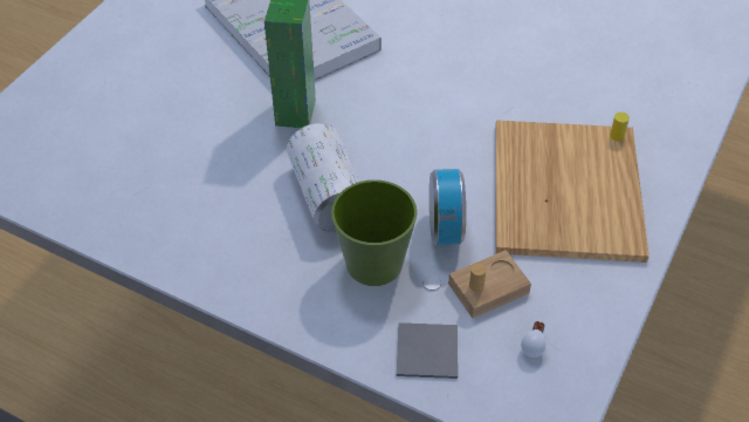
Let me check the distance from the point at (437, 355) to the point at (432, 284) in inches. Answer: 3.7in.
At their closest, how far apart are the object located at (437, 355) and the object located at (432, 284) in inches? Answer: 1.8in.
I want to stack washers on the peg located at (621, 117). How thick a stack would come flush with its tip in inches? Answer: 1.3in.
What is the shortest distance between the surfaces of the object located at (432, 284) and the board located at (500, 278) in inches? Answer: 0.3in.
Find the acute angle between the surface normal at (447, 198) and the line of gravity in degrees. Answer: 28 deg.
